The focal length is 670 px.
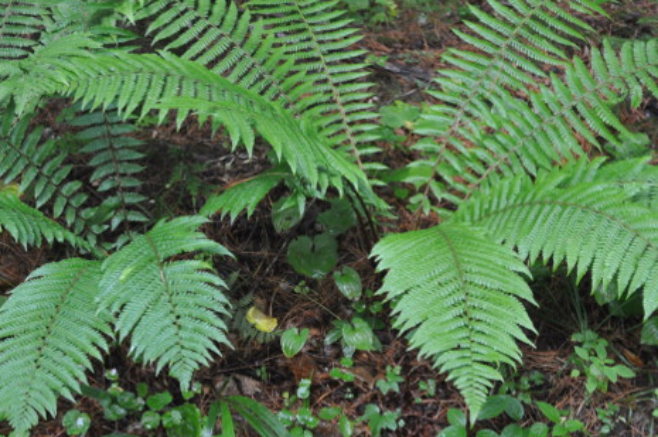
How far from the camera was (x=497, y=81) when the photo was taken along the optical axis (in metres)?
2.89

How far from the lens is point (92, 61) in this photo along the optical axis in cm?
209

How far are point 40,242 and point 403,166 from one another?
66.0 inches

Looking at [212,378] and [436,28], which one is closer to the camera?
[212,378]

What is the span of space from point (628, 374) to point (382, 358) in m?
0.86

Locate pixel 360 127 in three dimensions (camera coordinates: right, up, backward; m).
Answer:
(0.13, 0.38, -2.81)

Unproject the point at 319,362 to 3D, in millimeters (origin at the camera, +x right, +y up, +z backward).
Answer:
(-42, -544, -2580)

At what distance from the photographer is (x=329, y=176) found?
2393 mm

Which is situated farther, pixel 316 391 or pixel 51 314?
pixel 316 391

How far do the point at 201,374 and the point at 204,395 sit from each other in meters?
0.08

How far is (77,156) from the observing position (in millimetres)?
2959

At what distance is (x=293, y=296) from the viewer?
2725mm

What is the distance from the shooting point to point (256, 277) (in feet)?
9.02

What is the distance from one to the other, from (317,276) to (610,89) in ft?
4.61

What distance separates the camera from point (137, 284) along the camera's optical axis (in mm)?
2037

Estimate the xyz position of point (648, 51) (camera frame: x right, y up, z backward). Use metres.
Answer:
(1.26, 0.66, -2.70)

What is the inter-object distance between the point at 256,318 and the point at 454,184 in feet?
3.25

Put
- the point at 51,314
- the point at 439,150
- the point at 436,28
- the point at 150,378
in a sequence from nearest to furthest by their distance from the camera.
the point at 51,314
the point at 150,378
the point at 439,150
the point at 436,28

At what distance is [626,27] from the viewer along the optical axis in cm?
401

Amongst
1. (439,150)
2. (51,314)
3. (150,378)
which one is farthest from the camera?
(439,150)

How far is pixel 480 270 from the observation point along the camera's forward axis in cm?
208

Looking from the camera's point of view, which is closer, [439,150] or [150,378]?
[150,378]

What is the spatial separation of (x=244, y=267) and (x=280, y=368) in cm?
46
